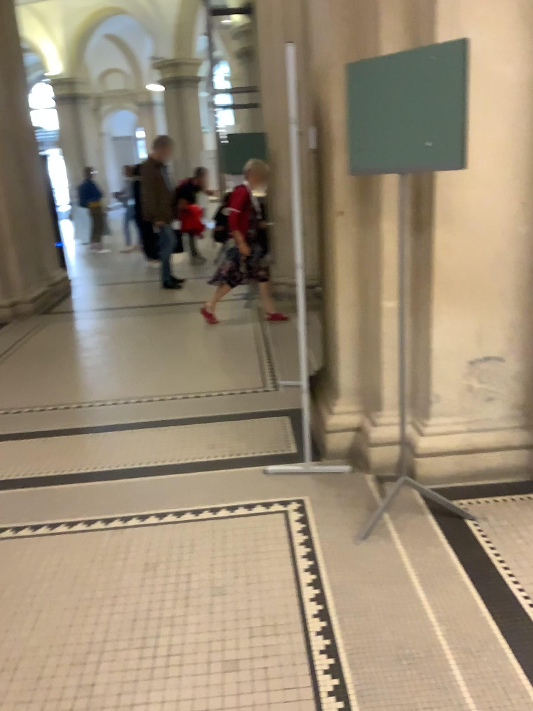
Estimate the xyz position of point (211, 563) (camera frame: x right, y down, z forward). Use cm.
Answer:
(-22, 82, 234)

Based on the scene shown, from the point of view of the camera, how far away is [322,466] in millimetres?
3047

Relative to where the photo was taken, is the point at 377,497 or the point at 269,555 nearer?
the point at 269,555

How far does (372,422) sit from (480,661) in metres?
1.30

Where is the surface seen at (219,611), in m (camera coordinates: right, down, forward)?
(-0.17, 0.90, 2.09)

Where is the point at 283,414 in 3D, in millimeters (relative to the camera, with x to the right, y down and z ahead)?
(96, 373, 3689)

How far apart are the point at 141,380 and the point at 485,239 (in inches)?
108

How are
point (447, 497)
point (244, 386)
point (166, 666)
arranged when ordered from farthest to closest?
point (244, 386) > point (447, 497) > point (166, 666)

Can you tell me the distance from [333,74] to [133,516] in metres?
2.19

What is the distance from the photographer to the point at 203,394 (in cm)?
410

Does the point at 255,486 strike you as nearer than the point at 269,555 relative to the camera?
No

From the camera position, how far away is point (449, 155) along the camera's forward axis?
2006mm

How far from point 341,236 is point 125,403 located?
1998mm

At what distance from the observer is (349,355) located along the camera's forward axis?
3.02 metres

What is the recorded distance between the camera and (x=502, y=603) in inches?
79.9

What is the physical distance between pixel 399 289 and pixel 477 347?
2.22ft

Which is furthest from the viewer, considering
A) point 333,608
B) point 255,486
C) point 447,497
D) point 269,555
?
point 255,486

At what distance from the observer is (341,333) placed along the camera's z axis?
2.98m

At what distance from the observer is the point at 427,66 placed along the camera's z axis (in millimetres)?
1986

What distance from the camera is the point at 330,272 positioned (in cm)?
290

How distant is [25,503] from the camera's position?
2.86 meters

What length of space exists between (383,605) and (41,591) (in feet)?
4.15

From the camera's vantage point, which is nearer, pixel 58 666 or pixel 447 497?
pixel 58 666
